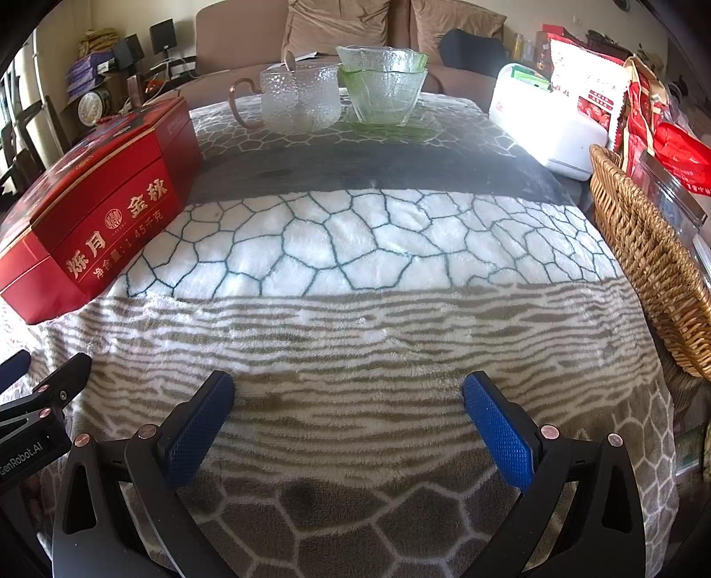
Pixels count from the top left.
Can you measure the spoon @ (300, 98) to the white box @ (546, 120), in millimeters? 305
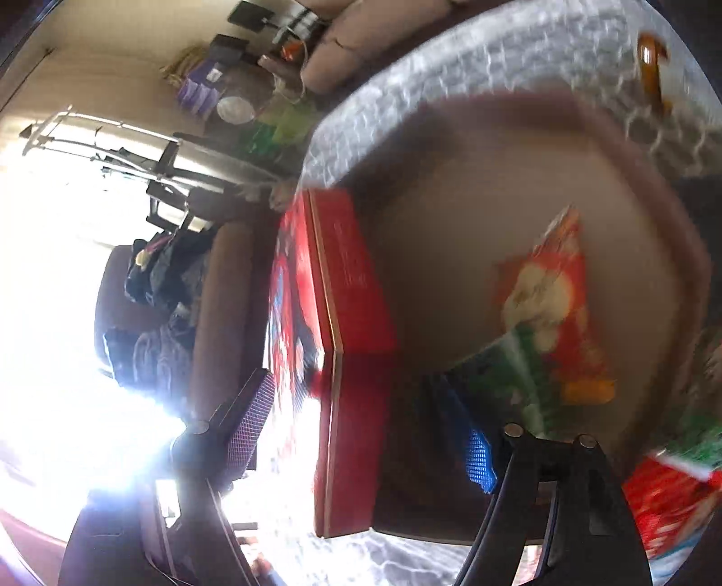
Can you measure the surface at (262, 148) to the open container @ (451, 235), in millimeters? 1490
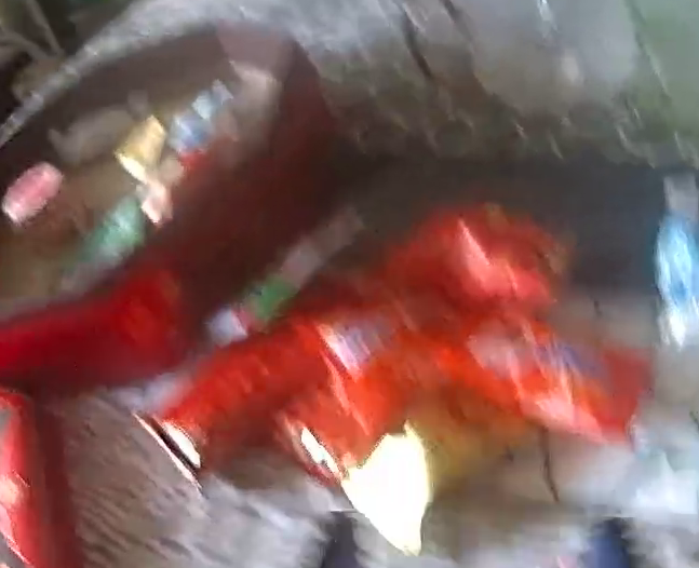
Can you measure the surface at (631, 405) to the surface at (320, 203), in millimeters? 208
